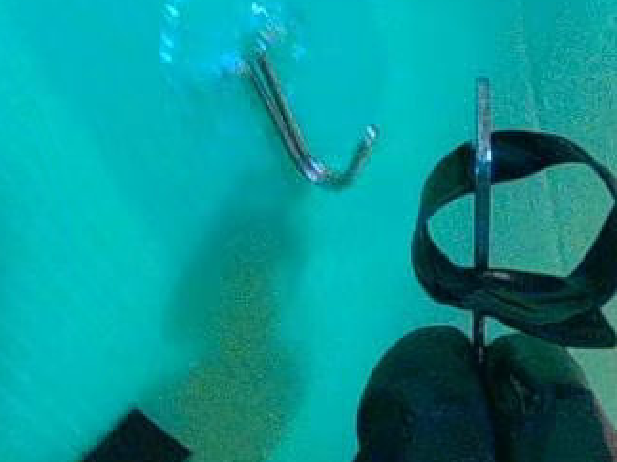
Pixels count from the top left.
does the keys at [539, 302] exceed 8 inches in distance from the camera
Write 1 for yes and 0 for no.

0

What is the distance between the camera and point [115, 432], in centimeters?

In this image, the depth of point [115, 432] is roughly 12.4 centimeters.

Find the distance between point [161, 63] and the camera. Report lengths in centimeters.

Relative to the camera, point [161, 63] sits at a depth of 11.3 centimeters.

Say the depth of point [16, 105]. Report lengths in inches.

Point [16, 105] sits 4.0 inches from the camera.

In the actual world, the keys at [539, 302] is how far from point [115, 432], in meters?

The segment joining the keys at [539, 302] and point [115, 432] has a length of 0.070 meters.

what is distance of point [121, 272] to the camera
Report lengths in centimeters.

Point [121, 272] has a depth from the camera of 11.8 centimeters.

